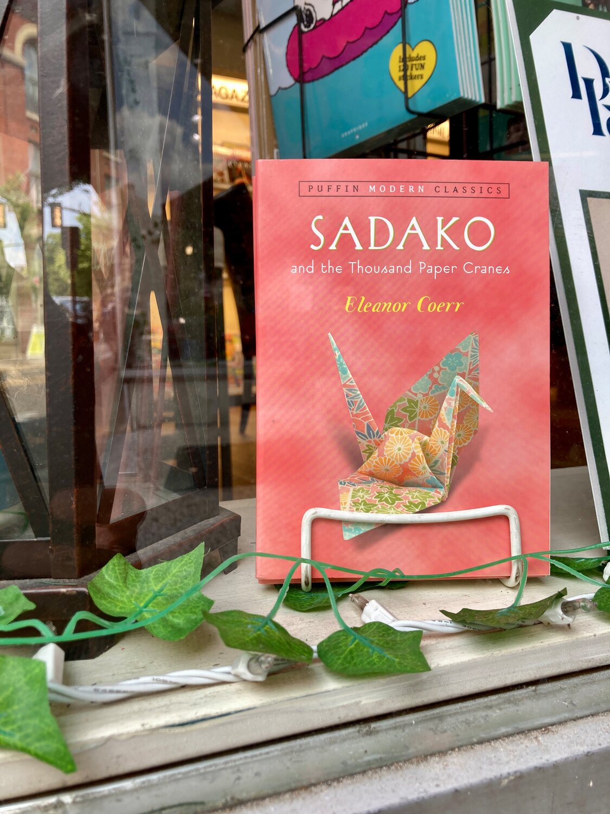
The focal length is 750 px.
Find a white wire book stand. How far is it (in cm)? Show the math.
Position in the image: (410, 522)
Edges: (301, 532), (520, 532)
Size in pixels = 520 − 301 = 219 px
Actual size ≈ 10.2 cm
Depth = focal length × actual size / size in pixels = 750 × 10.2 / 219 = 34.9 cm
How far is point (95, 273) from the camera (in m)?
0.303
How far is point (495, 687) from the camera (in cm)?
31.1
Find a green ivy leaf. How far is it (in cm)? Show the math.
Position in the image: (323, 594)
Edges: (284, 601), (408, 583)
Size in pixels = √((408 − 284)² + (601 − 583)²) = 125 px
Actual size ≈ 5.7 cm
Depth = focal length × actual size / size in pixels = 750 × 5.7 / 125 = 34.2 cm
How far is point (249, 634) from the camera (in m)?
0.282
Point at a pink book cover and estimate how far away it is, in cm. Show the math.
Position in the image: (401, 361)
Edges: (401, 566), (404, 163)
Size in pixels = √((404 − 401)² + (566 − 163)²) = 403 px
Actual size ≈ 18.9 cm
Depth = focal length × actual size / size in pixels = 750 × 18.9 / 403 = 35.2 cm
